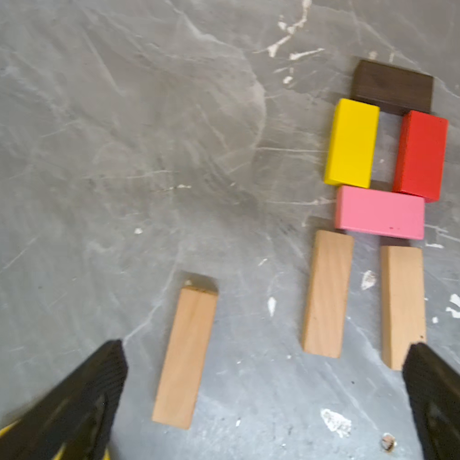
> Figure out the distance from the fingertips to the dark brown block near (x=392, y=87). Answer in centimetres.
Approx. 21.2 cm
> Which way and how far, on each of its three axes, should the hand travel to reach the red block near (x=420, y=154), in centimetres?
Right 12.0 cm, then up 0.6 cm, then forward 15.0 cm
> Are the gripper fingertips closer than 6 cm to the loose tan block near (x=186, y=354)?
Nope
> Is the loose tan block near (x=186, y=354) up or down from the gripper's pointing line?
Down
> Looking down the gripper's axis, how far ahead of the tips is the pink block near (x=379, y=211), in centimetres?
Approx. 12.4 cm
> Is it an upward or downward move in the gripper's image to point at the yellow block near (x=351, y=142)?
Up
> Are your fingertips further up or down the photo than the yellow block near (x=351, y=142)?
Down
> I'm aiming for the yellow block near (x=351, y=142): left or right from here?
Right
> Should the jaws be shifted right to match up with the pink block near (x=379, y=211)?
Yep
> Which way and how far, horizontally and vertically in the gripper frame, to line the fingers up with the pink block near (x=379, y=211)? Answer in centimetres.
Right 8.6 cm, then down 2.5 cm
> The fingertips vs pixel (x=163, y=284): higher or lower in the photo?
Lower
